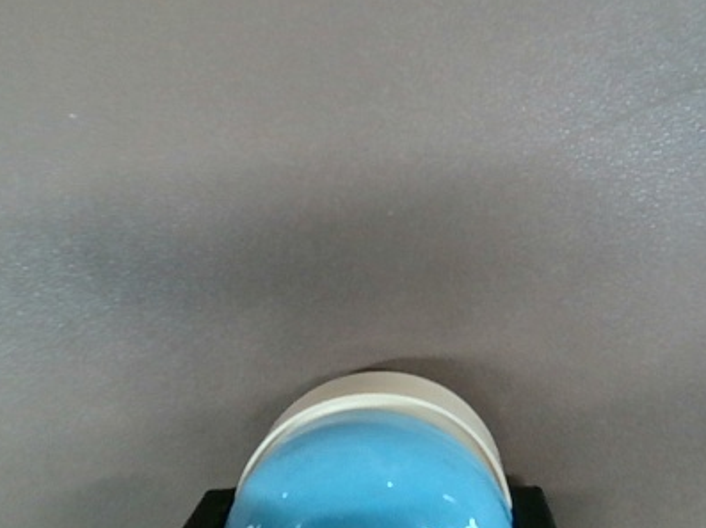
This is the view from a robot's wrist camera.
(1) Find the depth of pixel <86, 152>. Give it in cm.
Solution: Depth: 17 centimeters.
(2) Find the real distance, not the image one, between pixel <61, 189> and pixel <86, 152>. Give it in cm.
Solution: My estimate is 1 centimeter.
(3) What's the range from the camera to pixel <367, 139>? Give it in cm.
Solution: Roughly 16 centimeters.
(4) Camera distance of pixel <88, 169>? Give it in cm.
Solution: That's 17 centimeters.
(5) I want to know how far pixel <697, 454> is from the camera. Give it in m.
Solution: Roughly 0.15 meters from the viewpoint.
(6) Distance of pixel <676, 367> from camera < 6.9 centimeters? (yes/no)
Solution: no
